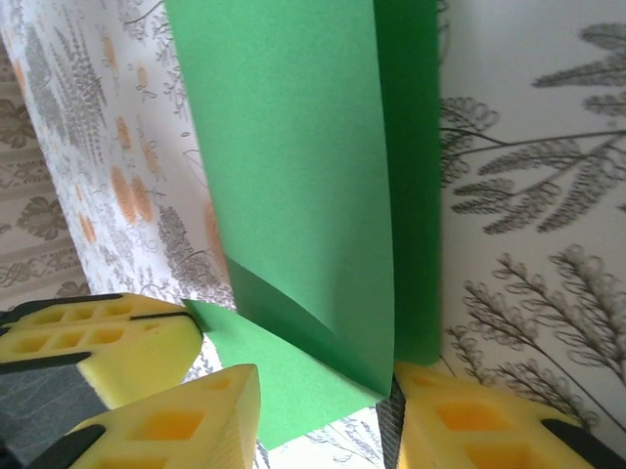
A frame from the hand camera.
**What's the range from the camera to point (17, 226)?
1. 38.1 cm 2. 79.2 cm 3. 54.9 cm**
3

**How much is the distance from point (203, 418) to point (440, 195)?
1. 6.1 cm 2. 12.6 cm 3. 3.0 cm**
1

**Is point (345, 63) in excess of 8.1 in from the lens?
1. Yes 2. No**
2

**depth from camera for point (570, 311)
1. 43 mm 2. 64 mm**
2

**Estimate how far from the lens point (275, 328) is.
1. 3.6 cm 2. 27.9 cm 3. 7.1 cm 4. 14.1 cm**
4

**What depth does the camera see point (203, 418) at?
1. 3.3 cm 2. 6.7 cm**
2

